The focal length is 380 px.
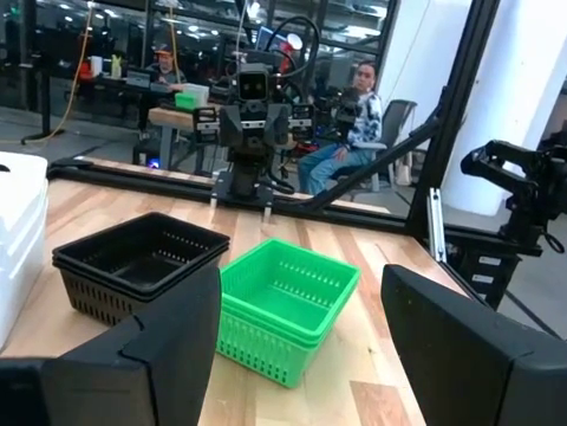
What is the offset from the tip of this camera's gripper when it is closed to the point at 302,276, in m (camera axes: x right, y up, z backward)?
(0.017, -0.056, -0.349)

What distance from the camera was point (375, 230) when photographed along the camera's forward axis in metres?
0.803

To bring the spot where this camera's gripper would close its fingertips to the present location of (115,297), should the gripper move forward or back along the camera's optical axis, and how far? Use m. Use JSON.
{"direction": "forward", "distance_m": 0.223}

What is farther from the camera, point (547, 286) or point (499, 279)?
point (547, 286)

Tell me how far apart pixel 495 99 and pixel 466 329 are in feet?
11.408

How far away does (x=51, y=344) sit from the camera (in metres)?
0.323

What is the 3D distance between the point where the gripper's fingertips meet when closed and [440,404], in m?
0.045

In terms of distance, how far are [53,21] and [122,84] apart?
3.142 ft

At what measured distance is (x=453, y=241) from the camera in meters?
0.809

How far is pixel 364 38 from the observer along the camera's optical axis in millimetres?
4036

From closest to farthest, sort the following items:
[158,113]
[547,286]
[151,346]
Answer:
[151,346] < [158,113] < [547,286]

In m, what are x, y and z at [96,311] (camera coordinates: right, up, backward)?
(-0.179, -0.094, -0.354)

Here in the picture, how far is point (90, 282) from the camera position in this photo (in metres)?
0.333

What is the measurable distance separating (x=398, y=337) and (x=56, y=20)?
440.9 centimetres

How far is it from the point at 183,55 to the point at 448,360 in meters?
4.221

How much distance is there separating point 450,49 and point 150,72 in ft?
9.273

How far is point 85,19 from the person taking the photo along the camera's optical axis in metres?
3.494

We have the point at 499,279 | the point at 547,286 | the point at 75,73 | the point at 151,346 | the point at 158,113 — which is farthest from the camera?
the point at 75,73

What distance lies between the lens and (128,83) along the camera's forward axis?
3388mm

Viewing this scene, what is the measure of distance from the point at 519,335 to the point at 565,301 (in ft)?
10.002

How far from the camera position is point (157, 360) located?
60mm

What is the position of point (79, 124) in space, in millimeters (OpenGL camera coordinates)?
(-2296, 989, -4186)

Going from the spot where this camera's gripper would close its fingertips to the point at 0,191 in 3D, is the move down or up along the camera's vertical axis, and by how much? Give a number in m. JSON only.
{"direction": "up", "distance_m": 0.042}

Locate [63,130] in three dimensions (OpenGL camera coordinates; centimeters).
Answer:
(-243.9, 90.7, -410.1)

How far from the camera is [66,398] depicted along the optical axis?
38 millimetres

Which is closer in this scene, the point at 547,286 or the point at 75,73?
the point at 547,286

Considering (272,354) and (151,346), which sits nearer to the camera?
(151,346)
